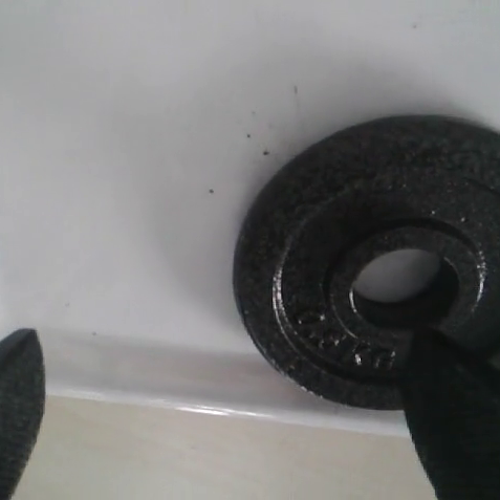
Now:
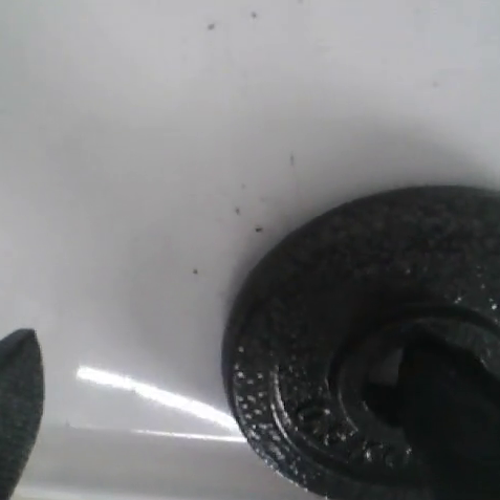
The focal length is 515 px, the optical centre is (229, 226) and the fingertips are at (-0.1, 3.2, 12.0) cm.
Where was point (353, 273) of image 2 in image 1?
[344, 187]
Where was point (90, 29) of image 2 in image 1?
out of view
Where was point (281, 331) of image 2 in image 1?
[283, 241]
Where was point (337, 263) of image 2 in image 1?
[330, 178]
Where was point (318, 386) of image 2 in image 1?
[314, 294]
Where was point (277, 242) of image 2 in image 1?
[282, 165]
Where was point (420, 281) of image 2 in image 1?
[400, 196]
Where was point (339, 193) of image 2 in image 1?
[335, 120]
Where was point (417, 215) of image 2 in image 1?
[396, 133]
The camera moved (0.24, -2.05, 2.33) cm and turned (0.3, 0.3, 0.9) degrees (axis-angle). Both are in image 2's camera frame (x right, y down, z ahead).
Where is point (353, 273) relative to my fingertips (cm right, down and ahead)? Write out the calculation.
Match in image 1: (344, 187)
Lens distortion: small
Corrected for the turn = (344, 187) rotated by (-0.3, -0.3, -0.9) degrees = (341, 188)
Parallax in y = 188 - 273 = -85 px
Pixels from centre = 188 - 226 = -38 px
Depth = (focal length * move down - pixels from centre * move ahead) / parallax = (515 * (-2.05) - (-38) * 2.33) / (-85) = (-1055.75 - (-88.54)) / (-85) = -967.21 / (-85) = 11.4 cm
Right of the camera = (x - centre x) * depth / focal length = (353 - 229) * 11.4 / 515 = 2.7 cm
Down from the camera = (y - centre y) * depth / focal length = (273 - 226) * 11.4 / 515 = 1.0 cm
From the fingertips = (right, down, depth) - fingertips = (2.7, 1.0, 11.4) - (-0.1, 3.2, 12.0) = (2.8, -2.2, -0.6) cm
Between the fingers? no
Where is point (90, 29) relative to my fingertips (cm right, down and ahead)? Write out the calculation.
Match in image 1: out of view, so can't triangulate
Depth by eye: about 10.3 cm
Right of the camera = (x - centre x) * depth / focal length = (90 - 229) * 10.3 / 515 = -2.8 cm
Down from the camera = (y - centre y) * depth / focal length = (29 - 226) * 10.3 / 515 = -3.9 cm
From the fingertips = (right, down, depth) - fingertips = (-2.8, -3.9, 10.3) - (-0.1, 3.2, 12.0) = (-2.7, -7.1, -1.7) cm
Between the fingers? no
